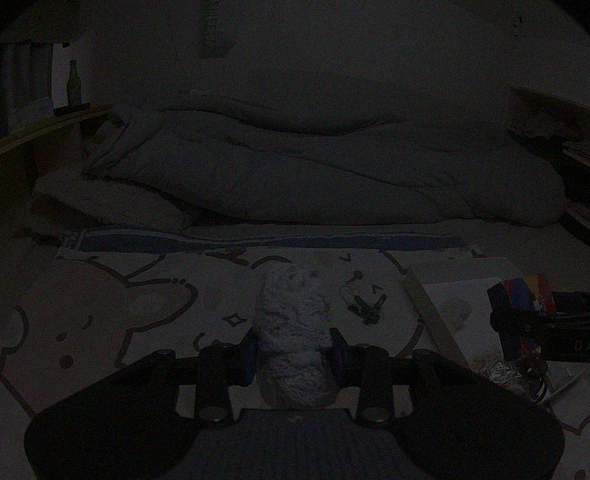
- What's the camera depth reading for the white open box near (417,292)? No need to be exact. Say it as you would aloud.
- forty-two centimetres
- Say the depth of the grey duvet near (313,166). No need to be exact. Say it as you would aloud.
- sixty-seven centimetres
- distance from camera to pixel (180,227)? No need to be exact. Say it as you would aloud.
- fifty-nine centimetres
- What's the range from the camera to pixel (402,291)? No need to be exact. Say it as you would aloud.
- forty-seven centimetres
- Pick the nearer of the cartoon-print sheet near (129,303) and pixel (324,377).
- pixel (324,377)
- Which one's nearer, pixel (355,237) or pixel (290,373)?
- pixel (290,373)
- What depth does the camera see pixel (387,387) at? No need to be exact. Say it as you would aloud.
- seven centimetres
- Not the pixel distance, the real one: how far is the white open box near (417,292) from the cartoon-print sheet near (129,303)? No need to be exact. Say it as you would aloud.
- forty-seven centimetres
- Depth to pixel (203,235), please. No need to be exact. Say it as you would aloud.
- sixty-two centimetres
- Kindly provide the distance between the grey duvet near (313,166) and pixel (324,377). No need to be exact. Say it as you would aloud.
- sixty-four centimetres
